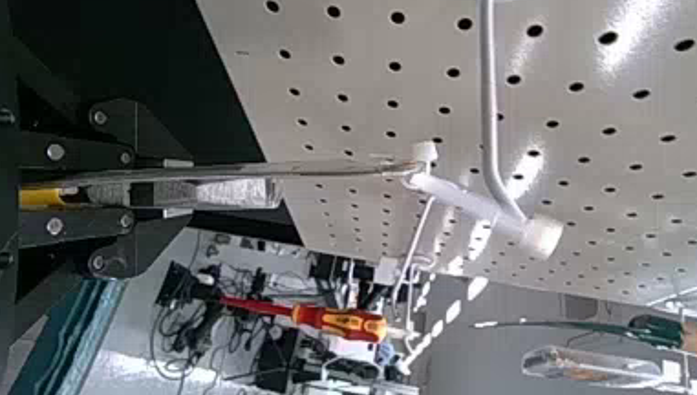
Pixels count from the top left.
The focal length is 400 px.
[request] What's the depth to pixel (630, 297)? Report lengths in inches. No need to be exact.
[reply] 17 in.
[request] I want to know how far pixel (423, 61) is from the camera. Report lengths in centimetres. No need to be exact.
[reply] 19 cm.
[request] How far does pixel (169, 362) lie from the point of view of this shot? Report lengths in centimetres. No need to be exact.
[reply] 226 cm.
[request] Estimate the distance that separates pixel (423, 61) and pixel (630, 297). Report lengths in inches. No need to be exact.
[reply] 16 in.
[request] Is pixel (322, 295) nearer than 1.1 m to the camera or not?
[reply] No.
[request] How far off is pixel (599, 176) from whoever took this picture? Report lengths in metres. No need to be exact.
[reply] 0.25 m.
